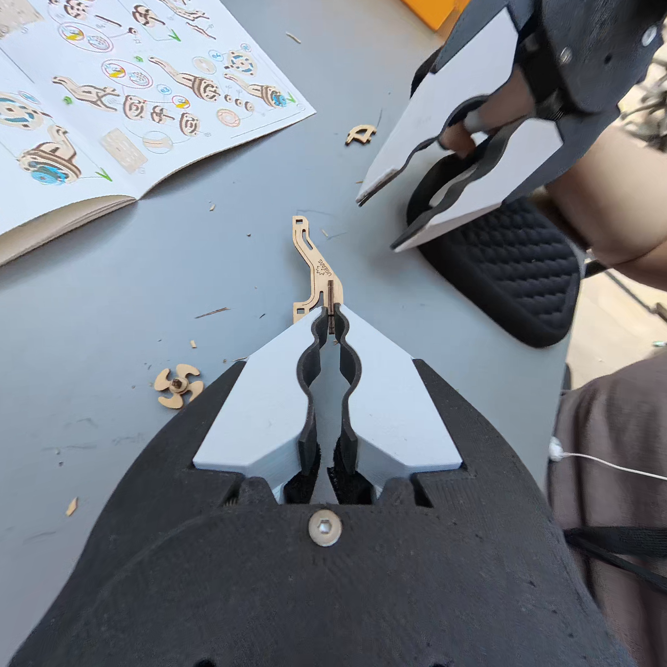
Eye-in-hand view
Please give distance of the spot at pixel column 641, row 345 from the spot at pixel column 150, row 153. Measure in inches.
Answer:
Around 96.4 in
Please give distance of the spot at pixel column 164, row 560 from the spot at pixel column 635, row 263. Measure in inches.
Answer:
Around 17.9 in
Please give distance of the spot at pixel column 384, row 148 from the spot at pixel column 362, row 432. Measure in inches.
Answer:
Around 5.8 in
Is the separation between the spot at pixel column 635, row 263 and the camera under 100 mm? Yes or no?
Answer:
No
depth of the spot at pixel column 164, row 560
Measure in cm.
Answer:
Around 4.6 cm
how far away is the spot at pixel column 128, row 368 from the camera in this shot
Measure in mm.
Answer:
Around 138 mm
